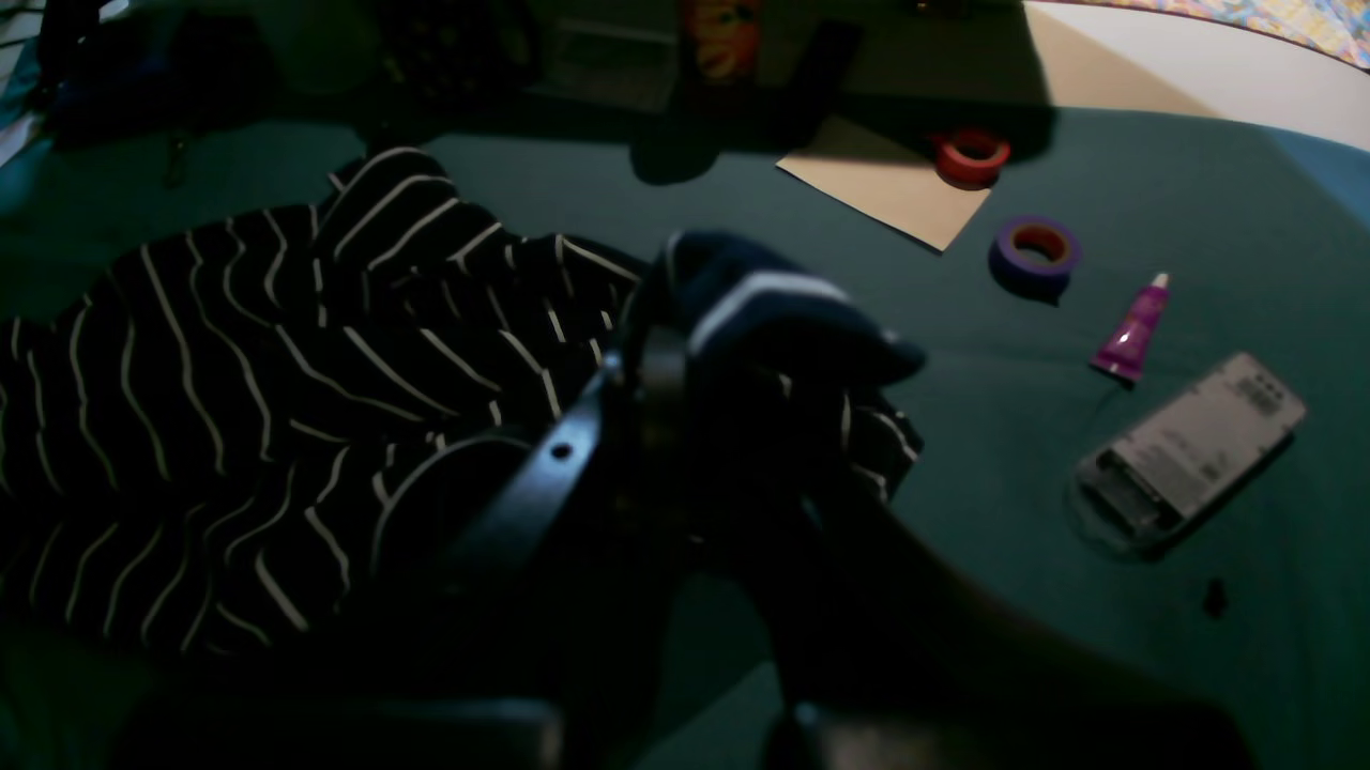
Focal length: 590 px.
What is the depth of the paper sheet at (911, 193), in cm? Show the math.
Actual span ≈ 12.9 cm
Endpoints: (812, 142), (967, 222)
Span in the image = √((967 − 812)² + (222 − 142)²) = 174 px
Depth = focal length × actual span ÷ span in the image = 590 × 12.9 ÷ 174 = 43.7 cm
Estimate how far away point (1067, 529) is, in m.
0.30
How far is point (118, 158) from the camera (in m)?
0.44
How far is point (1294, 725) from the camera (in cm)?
25.9
